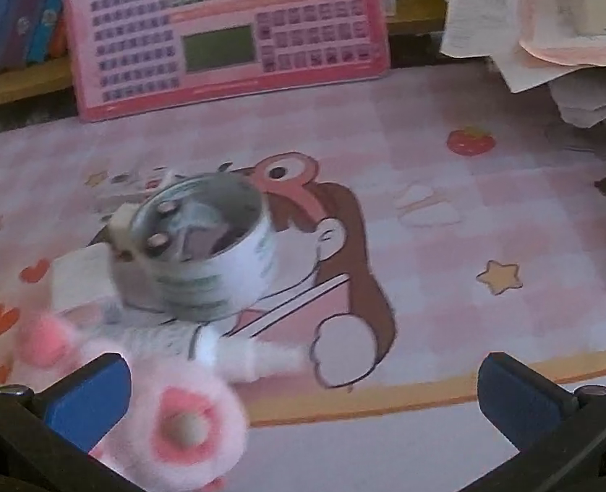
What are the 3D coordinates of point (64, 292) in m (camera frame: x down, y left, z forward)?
(0.028, 0.143, 0.302)

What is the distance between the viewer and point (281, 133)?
446 millimetres

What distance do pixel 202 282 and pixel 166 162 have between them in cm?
18.9

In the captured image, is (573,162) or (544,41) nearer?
(544,41)

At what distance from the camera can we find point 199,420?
0.649 feet

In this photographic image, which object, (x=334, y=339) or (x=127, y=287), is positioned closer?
(x=334, y=339)

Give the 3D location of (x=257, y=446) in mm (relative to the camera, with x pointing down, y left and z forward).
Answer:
(95, 21, 242)

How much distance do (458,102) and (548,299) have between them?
0.23 meters

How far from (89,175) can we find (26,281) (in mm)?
130

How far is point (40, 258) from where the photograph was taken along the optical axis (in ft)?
1.23

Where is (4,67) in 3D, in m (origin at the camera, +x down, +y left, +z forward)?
(-0.231, 0.391, 0.602)

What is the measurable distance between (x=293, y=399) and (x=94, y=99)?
403mm

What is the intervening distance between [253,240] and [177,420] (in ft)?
0.39

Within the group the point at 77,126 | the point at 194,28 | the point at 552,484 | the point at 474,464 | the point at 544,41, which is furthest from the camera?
the point at 77,126

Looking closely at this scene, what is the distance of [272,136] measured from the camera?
17.42 inches

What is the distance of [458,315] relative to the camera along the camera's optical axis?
0.917 feet

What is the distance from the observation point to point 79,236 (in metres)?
0.39

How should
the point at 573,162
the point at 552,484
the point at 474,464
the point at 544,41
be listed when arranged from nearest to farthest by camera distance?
the point at 552,484 → the point at 474,464 → the point at 544,41 → the point at 573,162

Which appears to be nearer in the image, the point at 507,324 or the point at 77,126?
the point at 507,324

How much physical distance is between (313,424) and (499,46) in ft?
0.92

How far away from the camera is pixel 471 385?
0.809 ft

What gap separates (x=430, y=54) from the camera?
1.699ft

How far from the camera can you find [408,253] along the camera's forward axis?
31.9cm
